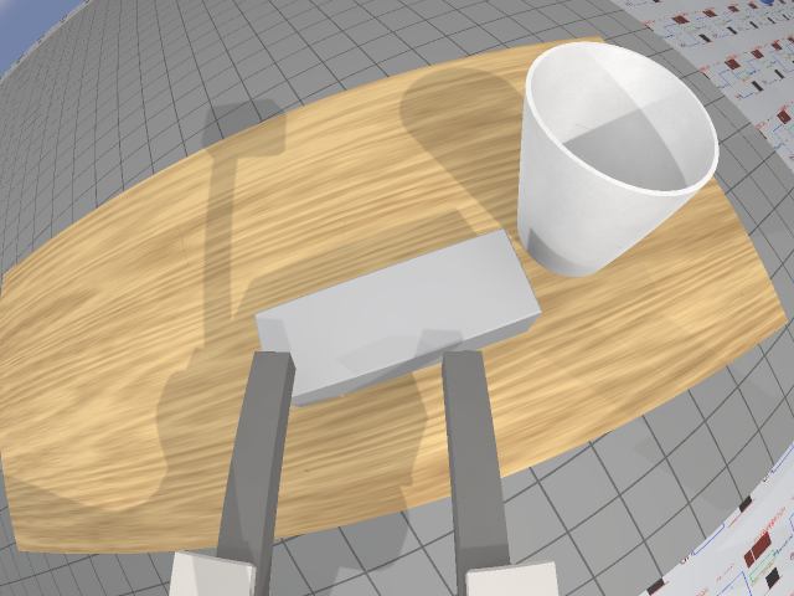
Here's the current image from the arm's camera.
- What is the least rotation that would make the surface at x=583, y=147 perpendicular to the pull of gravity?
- 84°
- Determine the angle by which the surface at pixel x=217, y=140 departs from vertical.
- 88°
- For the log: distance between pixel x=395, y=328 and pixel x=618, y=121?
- 135 mm
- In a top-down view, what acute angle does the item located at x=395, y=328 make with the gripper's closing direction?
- 17°
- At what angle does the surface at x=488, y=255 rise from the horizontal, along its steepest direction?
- 0°
